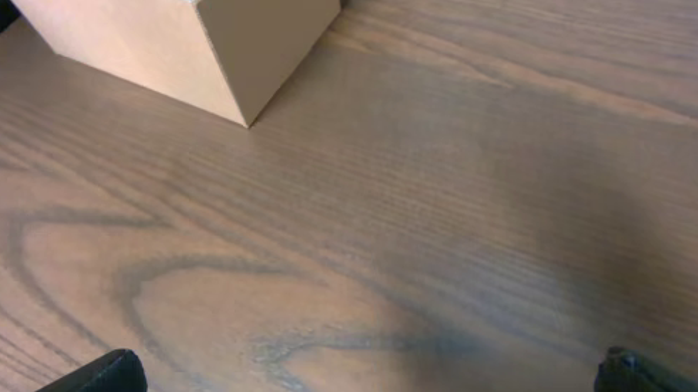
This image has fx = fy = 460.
For this photo, is the spot at column 518, row 313 or the spot at column 526, row 127 closer to the camera?
spot at column 518, row 313
How far is the spot at column 196, row 318 away from the spot at column 518, row 313 in centimetres? Just the number.
17.4
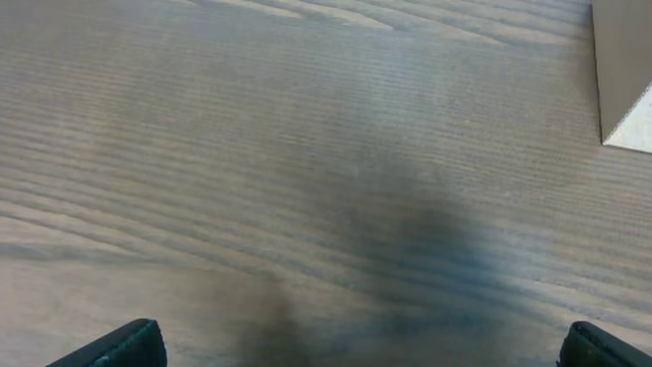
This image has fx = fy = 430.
For this photo, is the spot at column 72, row 59 or the spot at column 613, row 61 closer to the camera?
spot at column 613, row 61
How far is the spot at column 613, row 61 away from the spot at column 11, row 37 in centimetres? Just the number.
37.4
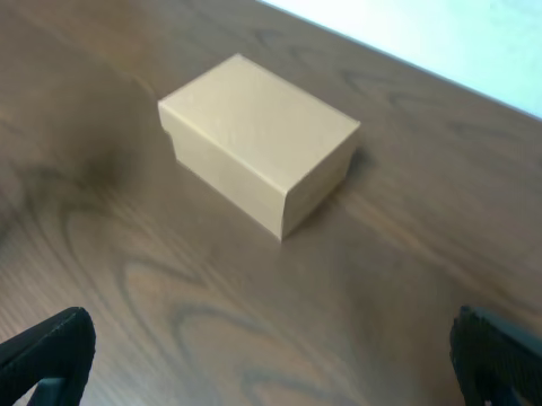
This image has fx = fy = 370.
For this photo, is the spot at column 177, row 328 or the spot at column 330, row 200 closer to the camera?
spot at column 177, row 328
How far is the spot at column 430, row 166 away from the spot at column 253, row 146 in centimetres? Just the number.
27.3
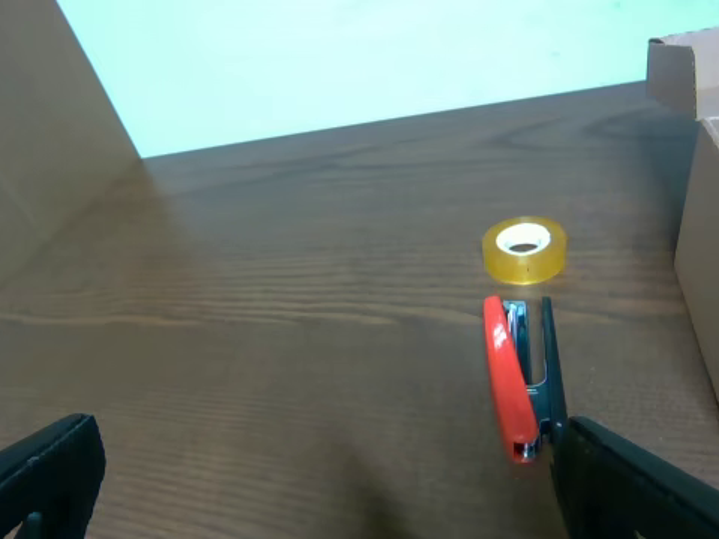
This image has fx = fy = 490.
For this photo, is the spot at column 202, row 189 or the spot at column 192, row 506 closer to the camera?
spot at column 192, row 506
How far is the spot at column 192, row 506 away from the spot at column 8, row 33 in centimetres? Just the number.
58.1
